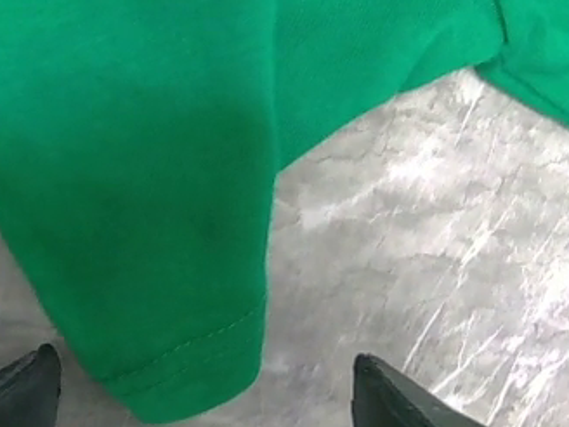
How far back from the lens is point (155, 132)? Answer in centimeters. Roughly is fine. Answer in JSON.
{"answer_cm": 14}

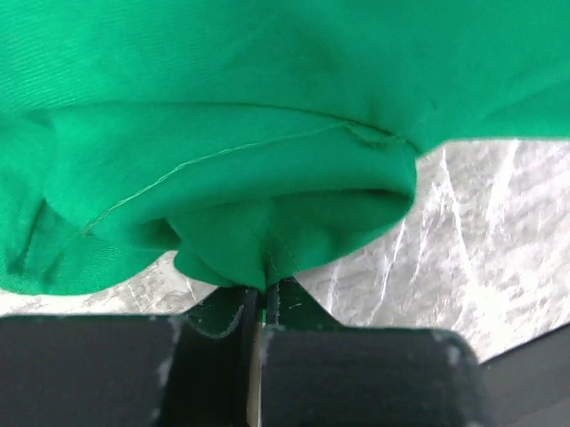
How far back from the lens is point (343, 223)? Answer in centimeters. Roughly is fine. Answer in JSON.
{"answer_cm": 11}

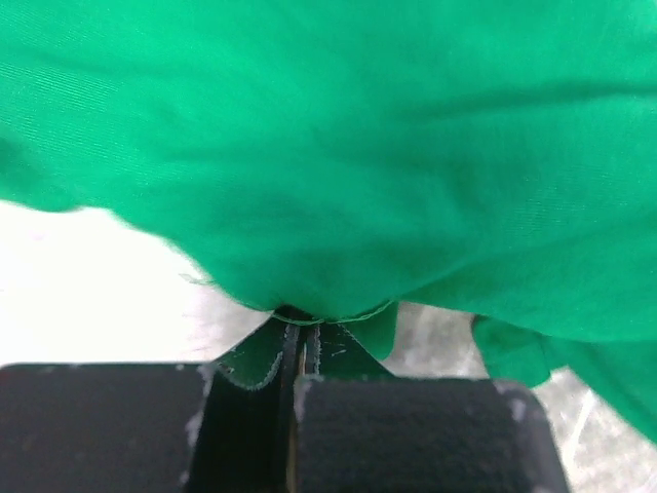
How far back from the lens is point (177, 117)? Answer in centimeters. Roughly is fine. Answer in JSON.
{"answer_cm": 13}

